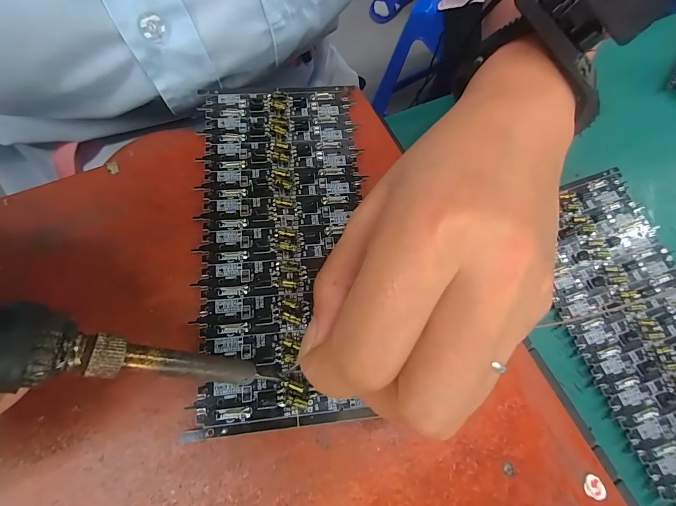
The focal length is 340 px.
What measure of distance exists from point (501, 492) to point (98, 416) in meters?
0.154

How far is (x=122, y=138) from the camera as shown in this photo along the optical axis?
25.0cm

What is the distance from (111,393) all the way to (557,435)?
17.7cm

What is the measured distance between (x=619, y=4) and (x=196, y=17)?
17.3 centimetres

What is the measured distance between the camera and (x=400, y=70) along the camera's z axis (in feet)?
2.629

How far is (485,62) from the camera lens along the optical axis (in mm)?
159

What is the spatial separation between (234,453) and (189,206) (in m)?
0.106

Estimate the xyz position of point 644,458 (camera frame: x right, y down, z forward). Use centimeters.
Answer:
(14.8, 9.9, 16.5)

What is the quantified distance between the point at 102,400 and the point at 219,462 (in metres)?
0.051

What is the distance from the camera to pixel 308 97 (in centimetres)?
18.5

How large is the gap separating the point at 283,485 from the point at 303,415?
2.4 centimetres

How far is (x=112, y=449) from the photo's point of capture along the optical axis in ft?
0.408

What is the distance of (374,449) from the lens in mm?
131

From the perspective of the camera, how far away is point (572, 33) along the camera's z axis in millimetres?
137

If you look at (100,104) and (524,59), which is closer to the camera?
(524,59)

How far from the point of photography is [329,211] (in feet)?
0.533

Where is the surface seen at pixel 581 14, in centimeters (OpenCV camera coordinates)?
(9.4, -9.3, 13.3)

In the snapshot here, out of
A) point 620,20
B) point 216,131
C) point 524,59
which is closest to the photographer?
point 620,20

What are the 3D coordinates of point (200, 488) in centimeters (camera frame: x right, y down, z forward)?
(-4.9, 8.4, 12.2)

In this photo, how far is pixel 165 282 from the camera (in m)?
0.148

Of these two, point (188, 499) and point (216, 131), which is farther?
point (216, 131)

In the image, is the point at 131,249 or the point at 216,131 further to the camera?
the point at 216,131

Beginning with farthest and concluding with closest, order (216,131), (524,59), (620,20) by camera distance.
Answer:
(216,131) > (524,59) > (620,20)
